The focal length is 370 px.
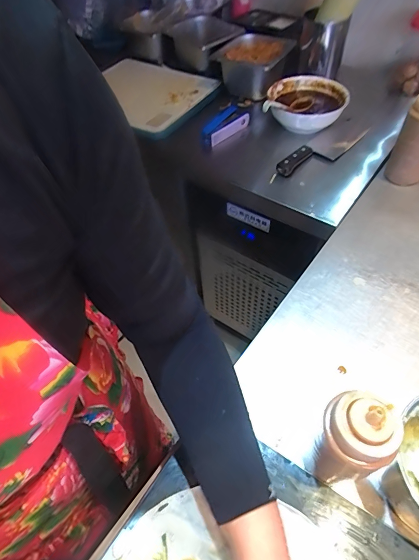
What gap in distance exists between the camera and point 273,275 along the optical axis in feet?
2.98

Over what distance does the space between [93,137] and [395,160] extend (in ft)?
2.28

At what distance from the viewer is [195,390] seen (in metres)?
0.32

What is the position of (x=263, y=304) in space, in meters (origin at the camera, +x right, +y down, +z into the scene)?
(0.151, 0.069, 1.017)

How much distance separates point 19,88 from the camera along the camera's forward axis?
165 millimetres

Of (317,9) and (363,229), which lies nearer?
(363,229)

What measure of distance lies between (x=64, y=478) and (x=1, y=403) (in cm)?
21.3

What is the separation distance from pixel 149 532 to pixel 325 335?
334mm

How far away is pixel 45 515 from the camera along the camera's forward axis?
364 millimetres

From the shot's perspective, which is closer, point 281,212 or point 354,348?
point 354,348

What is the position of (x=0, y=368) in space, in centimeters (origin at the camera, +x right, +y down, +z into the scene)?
(-10.9, 4.6, 19.1)

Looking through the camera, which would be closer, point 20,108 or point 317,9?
point 20,108

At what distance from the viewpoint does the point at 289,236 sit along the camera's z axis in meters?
0.75

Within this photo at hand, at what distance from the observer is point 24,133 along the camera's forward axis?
6.81 inches

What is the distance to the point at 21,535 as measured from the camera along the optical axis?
34.9 cm

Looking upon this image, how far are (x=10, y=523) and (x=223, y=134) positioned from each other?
798mm

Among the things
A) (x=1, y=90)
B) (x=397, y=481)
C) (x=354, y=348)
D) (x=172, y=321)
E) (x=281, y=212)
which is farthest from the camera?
(x=281, y=212)

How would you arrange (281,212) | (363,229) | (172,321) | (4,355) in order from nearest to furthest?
1. (4,355)
2. (172,321)
3. (363,229)
4. (281,212)

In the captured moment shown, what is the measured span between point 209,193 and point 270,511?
2.147 feet

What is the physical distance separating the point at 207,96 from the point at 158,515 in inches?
35.84

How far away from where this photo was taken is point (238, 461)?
1.020ft

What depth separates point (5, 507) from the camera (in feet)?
1.03

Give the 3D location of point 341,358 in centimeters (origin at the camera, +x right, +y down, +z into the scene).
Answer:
(18.6, 11.0, 51.5)
